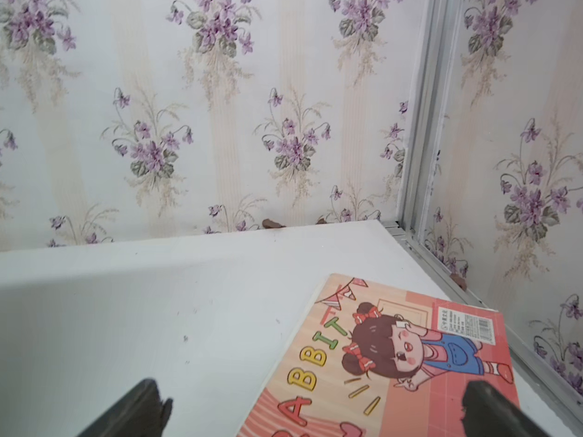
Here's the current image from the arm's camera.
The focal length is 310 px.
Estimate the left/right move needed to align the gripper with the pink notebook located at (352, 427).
3.2 centimeters to the right to line up with the pink notebook located at (352, 427).
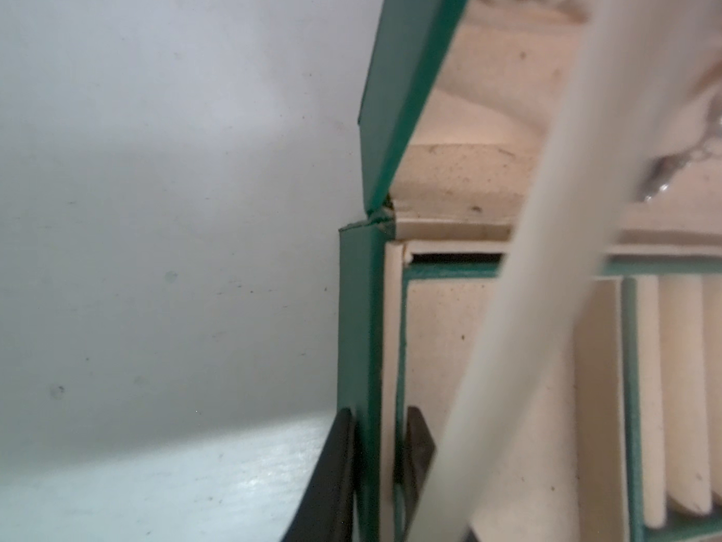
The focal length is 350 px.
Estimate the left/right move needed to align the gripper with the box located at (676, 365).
10.3 centimeters to the right to line up with the box located at (676, 365).
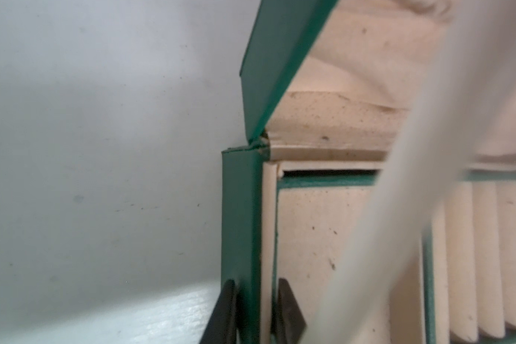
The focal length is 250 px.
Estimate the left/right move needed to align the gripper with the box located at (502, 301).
13.3 centimeters to the right to line up with the box located at (502, 301).
